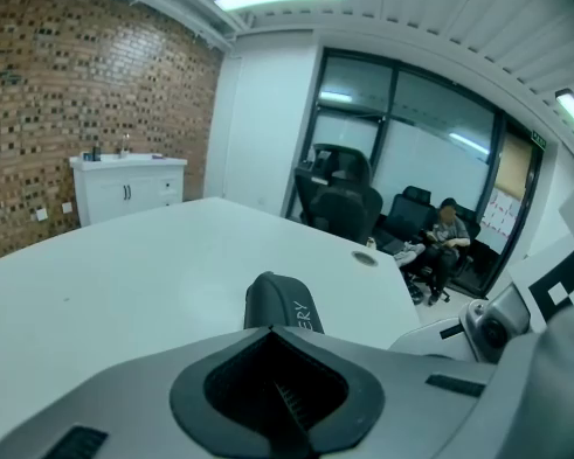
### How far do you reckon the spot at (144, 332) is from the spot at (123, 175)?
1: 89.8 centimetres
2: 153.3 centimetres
2

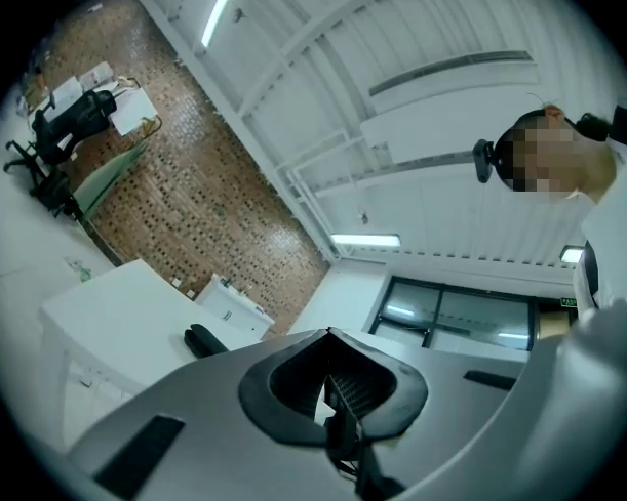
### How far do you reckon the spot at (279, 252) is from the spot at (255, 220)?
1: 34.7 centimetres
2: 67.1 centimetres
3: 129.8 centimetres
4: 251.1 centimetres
2

